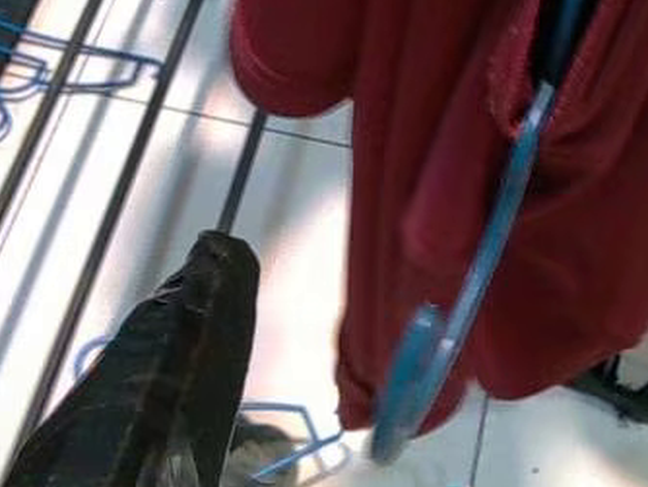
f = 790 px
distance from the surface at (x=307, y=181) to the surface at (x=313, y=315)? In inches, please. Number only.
6
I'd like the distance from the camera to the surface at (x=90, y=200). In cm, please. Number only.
90
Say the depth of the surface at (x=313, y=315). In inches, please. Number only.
33
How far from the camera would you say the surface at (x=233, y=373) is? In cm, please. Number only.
9
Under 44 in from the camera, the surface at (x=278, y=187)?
Yep.
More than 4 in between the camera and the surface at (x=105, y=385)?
Nope.
